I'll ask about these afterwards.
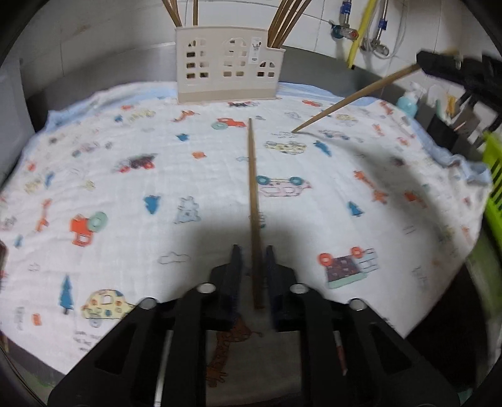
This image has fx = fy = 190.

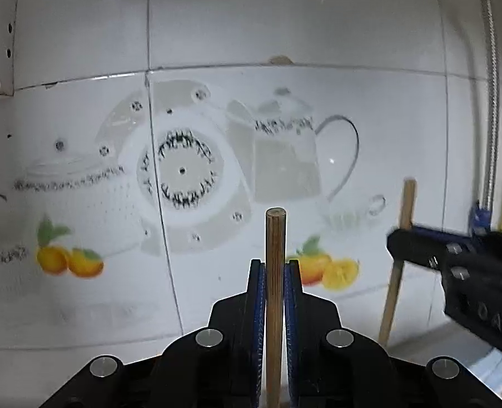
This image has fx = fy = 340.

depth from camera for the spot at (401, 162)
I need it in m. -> 0.348
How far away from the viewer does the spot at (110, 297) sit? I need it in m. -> 0.297
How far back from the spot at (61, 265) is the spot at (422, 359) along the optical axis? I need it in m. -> 0.130
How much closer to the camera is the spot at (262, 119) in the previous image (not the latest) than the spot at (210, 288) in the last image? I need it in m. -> 0.055
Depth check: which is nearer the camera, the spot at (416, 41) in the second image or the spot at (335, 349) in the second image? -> spot at (335, 349) in the second image
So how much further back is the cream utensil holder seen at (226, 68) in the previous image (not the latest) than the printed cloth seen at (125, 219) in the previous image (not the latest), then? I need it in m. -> 0.131
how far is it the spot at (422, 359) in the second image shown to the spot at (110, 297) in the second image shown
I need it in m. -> 0.410
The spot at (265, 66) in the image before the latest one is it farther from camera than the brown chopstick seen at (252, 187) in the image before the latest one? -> yes
